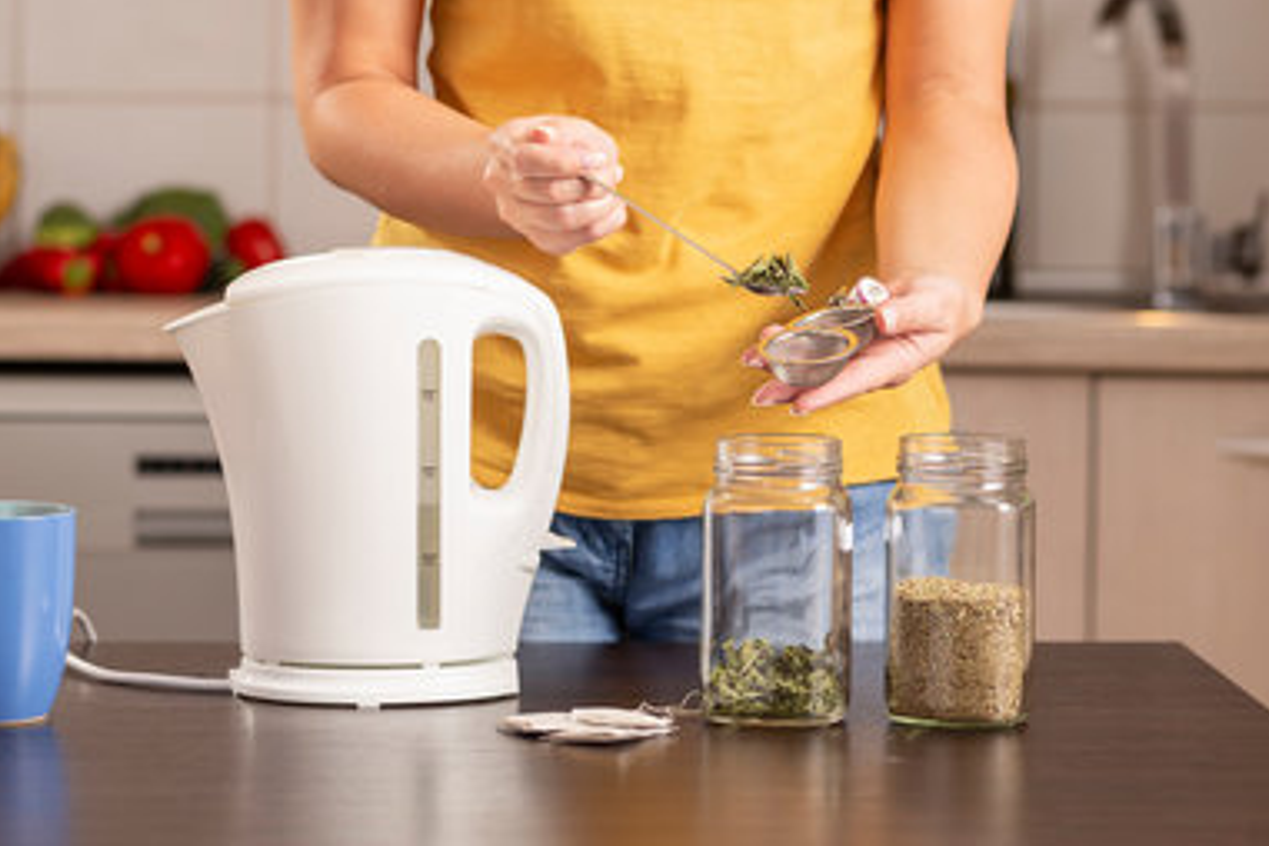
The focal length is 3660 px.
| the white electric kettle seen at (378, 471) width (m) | 0.22 |
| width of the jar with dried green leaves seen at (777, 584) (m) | 0.07 |
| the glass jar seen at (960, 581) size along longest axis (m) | 0.14 |
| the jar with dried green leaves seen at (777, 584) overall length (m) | 0.14 |
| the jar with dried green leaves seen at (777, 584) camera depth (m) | 1.70 |
